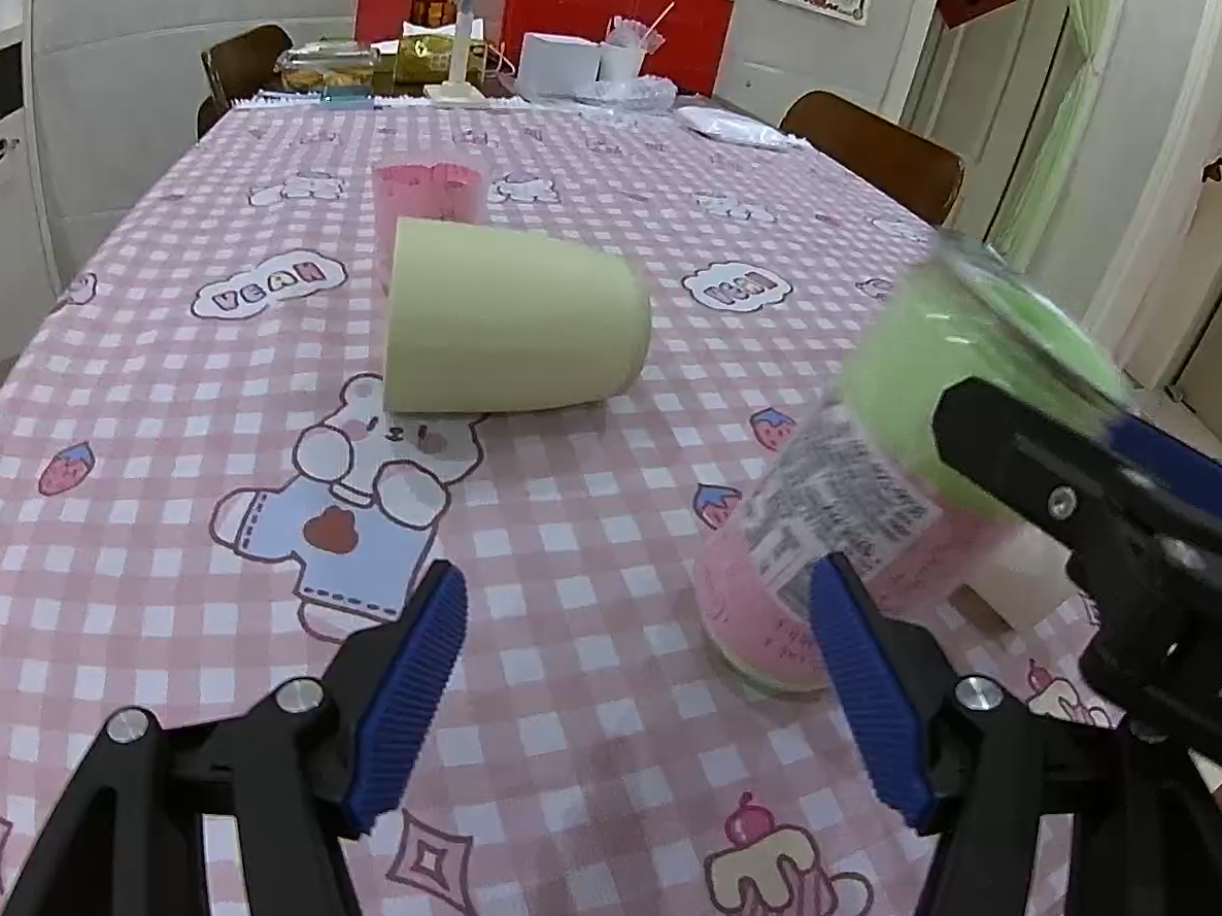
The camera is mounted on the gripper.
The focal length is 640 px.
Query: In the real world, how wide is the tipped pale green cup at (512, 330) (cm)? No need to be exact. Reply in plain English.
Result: The span of the tipped pale green cup at (512, 330) from edge to edge is 7 cm.
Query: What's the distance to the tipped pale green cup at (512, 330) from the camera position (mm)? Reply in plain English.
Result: In this image, the depth of the tipped pale green cup at (512, 330) is roughly 231 mm.
